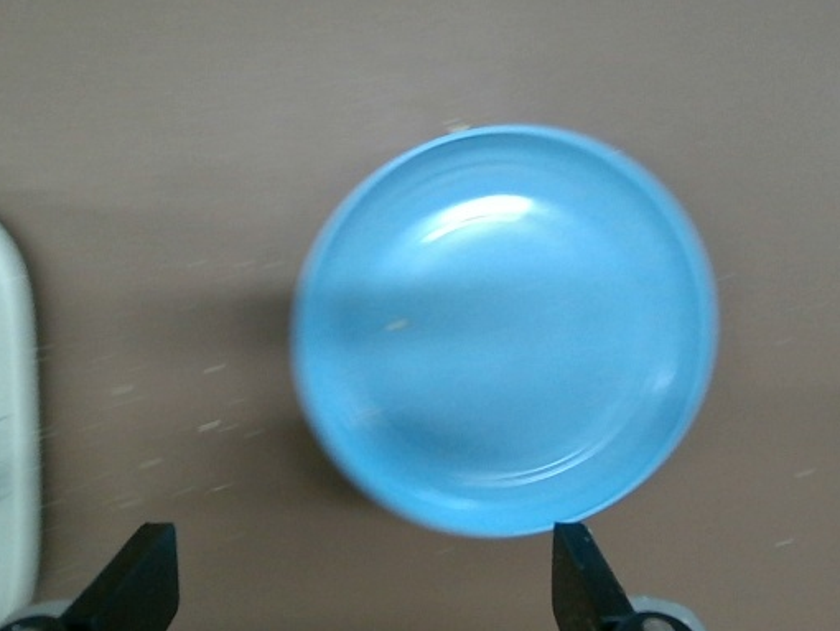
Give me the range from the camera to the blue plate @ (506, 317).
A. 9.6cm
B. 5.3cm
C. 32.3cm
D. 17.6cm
C
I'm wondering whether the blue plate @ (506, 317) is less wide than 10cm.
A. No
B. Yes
A
